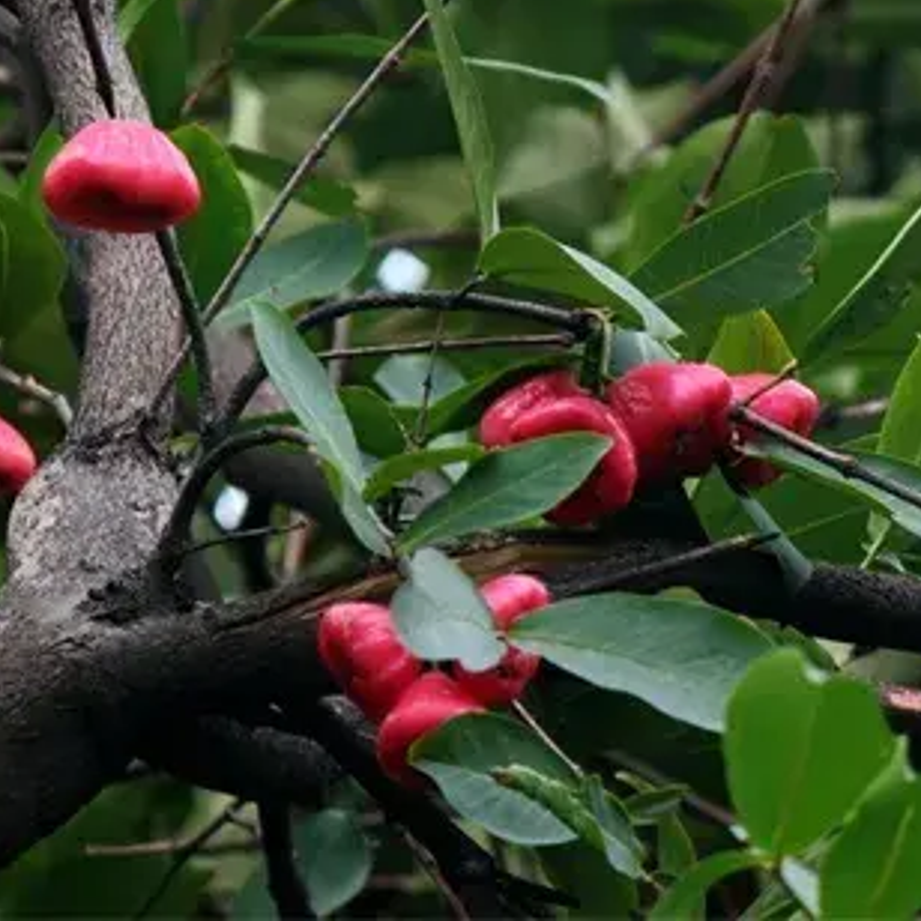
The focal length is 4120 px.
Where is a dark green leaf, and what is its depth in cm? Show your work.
Position in the image: (647, 650)
Edges: (512, 626), (746, 668)
Size in pixels = sqrt((746 - 512)^2 + (668 - 626)^2) = 238 px
True size: about 6.3 cm
Depth = focal length * true size / size in pixels = 4120 * 6.3 / 238 = 109.1 cm
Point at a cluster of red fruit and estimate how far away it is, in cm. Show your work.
Position in the image: (650, 426)
Edges: (479, 441), (820, 414)
Size in pixels = sqrt((820 - 479)^2 + (441 - 414)^2) = 342 px
True size: about 9.8 cm
Depth = focal length * true size / size in pixels = 4120 * 9.8 / 342 = 118.1 cm
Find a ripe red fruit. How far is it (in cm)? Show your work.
Position in the image: (121, 180)
Edges: (46, 174), (198, 183)
Size in pixels = sqrt((198 - 46)^2 + (183 - 174)^2) = 152 px
True size: about 4.3 cm
Depth = focal length * true size / size in pixels = 4120 * 4.3 / 152 = 116.6 cm
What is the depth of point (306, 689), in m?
1.177
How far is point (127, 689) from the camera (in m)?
1.161
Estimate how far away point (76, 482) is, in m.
1.221
